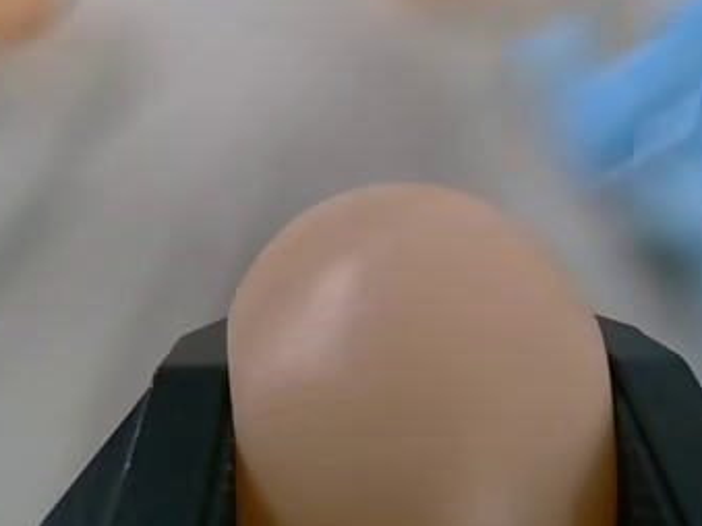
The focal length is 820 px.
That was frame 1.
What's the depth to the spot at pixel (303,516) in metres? roughly 0.066m
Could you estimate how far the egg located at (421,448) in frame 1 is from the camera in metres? roughly 0.065m
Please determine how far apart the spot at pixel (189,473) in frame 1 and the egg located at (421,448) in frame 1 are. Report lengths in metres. roughly 0.018m
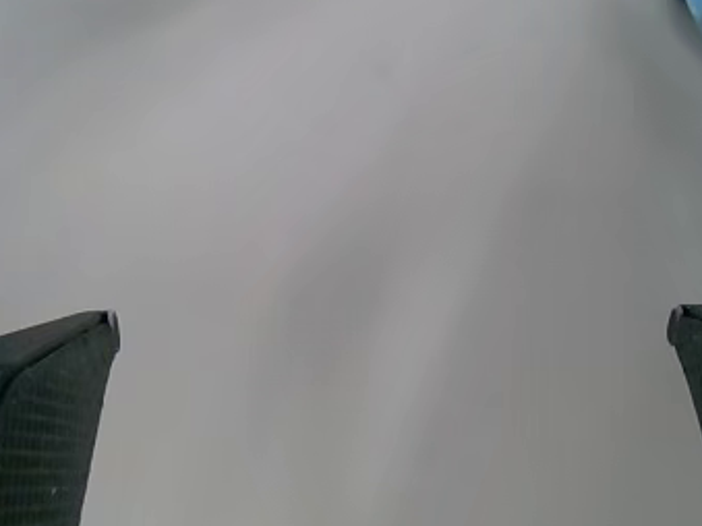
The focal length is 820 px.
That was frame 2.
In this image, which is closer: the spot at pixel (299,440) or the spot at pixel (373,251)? the spot at pixel (299,440)
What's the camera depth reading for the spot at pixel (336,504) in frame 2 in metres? roughly 0.175m
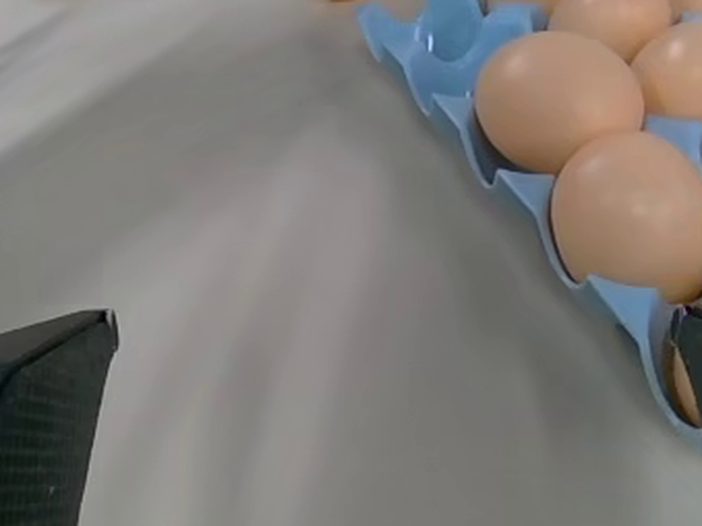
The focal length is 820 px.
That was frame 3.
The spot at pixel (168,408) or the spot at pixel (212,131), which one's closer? the spot at pixel (168,408)
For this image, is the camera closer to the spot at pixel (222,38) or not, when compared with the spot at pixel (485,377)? no
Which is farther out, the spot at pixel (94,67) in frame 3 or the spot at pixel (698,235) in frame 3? the spot at pixel (94,67) in frame 3
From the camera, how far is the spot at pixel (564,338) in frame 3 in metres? roughly 0.225m
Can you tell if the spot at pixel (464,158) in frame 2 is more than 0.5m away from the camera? no
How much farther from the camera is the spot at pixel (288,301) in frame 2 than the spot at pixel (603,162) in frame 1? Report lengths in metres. 0.047m
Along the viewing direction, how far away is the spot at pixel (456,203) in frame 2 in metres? roughly 0.229m
